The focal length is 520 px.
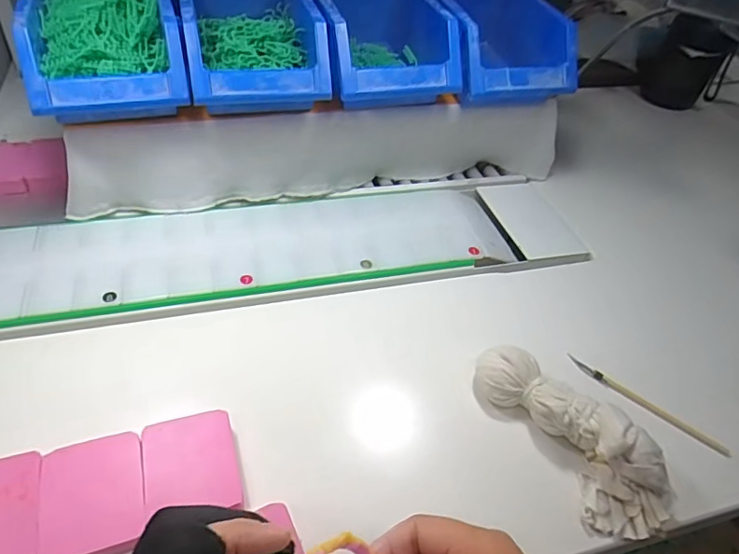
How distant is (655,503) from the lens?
35.5 cm

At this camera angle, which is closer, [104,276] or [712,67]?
[104,276]

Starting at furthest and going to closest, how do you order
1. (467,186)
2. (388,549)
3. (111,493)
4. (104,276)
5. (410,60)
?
(467,186) > (410,60) > (104,276) > (111,493) > (388,549)

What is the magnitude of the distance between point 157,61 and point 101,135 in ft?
0.277

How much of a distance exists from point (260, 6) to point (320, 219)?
0.240 m

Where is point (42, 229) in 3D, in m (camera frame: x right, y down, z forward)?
(-0.310, -0.045, 0.479)

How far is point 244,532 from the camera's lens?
197 millimetres

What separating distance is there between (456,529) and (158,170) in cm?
40.6

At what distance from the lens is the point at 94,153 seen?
0.460 m

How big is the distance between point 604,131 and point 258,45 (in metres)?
0.603

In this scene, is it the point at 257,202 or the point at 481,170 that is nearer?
the point at 257,202

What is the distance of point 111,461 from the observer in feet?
1.084

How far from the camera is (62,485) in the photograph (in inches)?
12.39

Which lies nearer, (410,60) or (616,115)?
(410,60)

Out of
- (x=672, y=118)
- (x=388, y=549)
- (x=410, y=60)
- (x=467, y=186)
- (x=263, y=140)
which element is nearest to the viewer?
(x=388, y=549)

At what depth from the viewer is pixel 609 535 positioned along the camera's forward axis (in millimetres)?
357

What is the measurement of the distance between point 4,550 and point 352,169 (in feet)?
1.429

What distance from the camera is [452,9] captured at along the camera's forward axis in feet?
1.706

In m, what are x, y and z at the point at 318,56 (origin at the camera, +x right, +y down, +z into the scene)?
(-0.046, -0.198, 0.465)

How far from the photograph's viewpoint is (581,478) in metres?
0.381

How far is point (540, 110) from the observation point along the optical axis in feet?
1.965

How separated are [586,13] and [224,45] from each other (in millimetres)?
776

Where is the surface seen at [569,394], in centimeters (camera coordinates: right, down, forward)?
(14.9, 8.8, 39.7)
